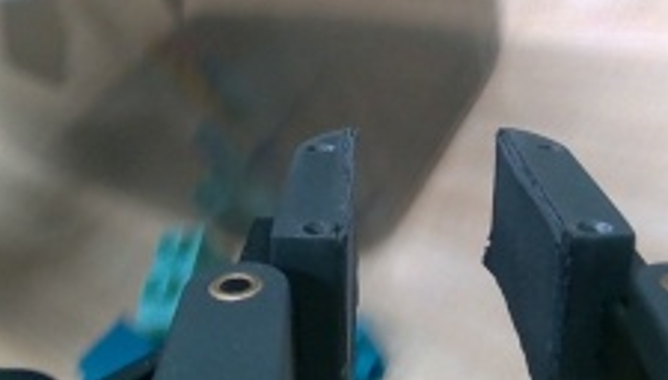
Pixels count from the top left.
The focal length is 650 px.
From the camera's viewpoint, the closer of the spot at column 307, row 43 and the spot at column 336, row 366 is the spot at column 336, row 366.
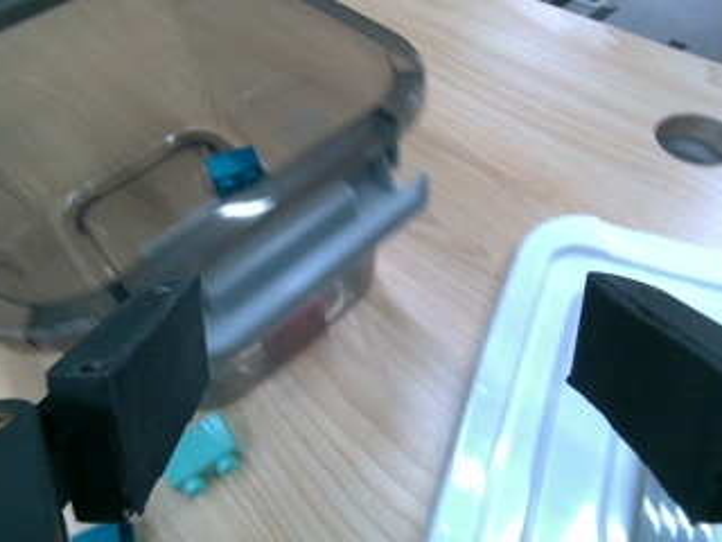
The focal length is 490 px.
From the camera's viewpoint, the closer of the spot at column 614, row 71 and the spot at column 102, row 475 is the spot at column 102, row 475.
